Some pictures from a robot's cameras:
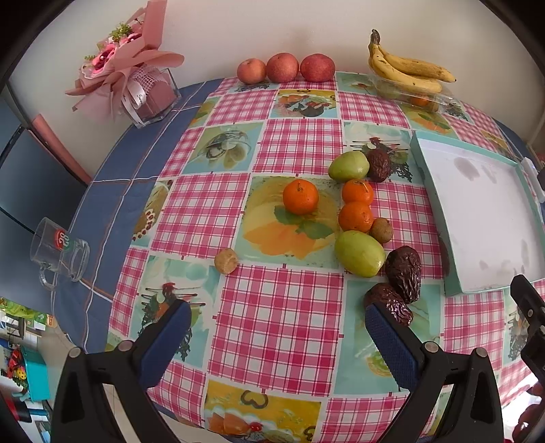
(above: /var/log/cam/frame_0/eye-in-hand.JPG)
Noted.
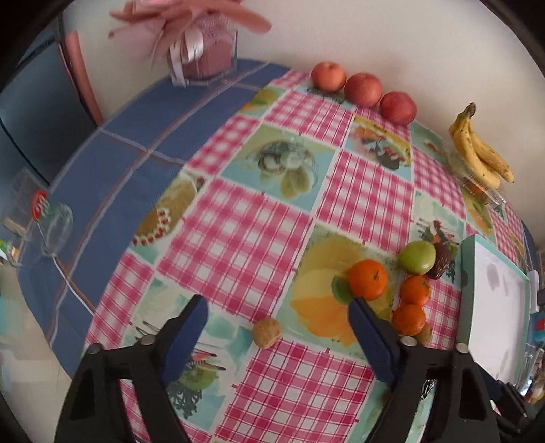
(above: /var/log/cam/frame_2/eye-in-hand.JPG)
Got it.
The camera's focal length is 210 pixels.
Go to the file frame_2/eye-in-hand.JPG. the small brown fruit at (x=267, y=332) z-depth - 5.8 in
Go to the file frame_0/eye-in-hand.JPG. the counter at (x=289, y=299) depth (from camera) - 7.5 in
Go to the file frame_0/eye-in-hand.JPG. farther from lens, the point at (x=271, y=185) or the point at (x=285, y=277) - the point at (x=271, y=185)
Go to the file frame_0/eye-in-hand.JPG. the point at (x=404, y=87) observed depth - 10.8 in
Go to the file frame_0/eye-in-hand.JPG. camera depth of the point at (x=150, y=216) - 10.9 in
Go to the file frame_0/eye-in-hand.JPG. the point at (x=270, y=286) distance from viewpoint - 7.9 in
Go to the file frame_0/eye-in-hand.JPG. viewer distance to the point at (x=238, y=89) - 16.4 in
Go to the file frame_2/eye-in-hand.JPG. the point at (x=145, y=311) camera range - 6.4 in
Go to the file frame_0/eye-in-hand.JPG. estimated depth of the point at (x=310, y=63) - 13.8 in
